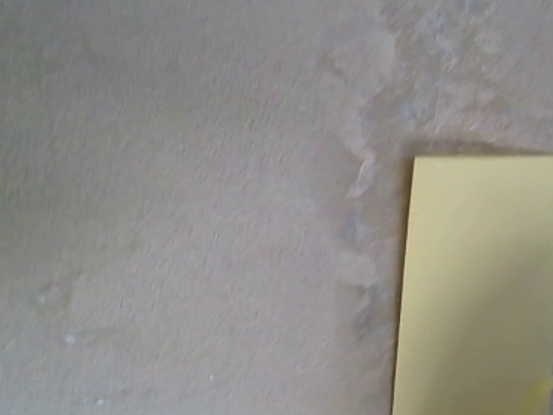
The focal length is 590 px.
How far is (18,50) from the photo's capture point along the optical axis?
0.411 ft

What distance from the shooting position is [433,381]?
20.4cm

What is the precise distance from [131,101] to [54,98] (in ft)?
0.05

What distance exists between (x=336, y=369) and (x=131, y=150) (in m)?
0.09

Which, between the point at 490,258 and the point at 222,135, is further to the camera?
the point at 490,258

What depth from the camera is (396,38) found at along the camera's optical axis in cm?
17.4

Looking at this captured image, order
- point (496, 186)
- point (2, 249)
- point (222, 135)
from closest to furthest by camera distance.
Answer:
point (2, 249) → point (222, 135) → point (496, 186)

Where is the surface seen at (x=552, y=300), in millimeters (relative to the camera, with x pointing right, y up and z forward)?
(118, -40, 236)

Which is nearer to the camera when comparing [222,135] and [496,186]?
[222,135]

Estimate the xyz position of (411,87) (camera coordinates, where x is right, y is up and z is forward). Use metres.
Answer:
(0.042, 0.037, 0.180)

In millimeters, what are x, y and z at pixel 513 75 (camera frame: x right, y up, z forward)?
(85, 47, 204)

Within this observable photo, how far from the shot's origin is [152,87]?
140 mm

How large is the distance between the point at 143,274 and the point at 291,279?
42 millimetres

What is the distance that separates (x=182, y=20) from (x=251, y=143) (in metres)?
0.03

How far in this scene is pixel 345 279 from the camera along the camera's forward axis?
17.6 centimetres

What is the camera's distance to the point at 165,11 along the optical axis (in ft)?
0.46

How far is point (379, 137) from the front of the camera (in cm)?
17.6

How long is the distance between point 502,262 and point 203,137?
13.0 cm

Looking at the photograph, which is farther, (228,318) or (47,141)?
(228,318)

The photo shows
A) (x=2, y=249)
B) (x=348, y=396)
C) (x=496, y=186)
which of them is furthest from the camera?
(x=496, y=186)

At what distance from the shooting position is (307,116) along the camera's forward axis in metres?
0.16

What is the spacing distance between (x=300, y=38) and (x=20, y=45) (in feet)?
0.22

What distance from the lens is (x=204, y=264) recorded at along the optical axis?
15.2cm
